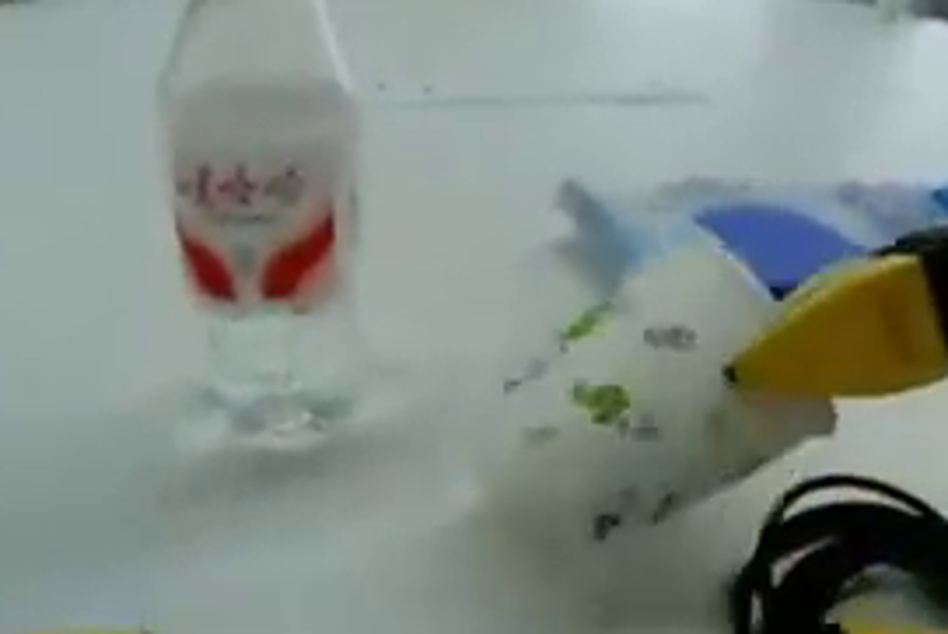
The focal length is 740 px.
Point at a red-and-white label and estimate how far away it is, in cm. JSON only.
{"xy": [264, 215], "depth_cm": 18.6}
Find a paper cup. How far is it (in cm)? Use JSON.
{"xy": [620, 425], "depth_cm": 17.2}
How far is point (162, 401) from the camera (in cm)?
25.8
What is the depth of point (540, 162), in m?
0.442
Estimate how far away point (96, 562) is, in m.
0.199
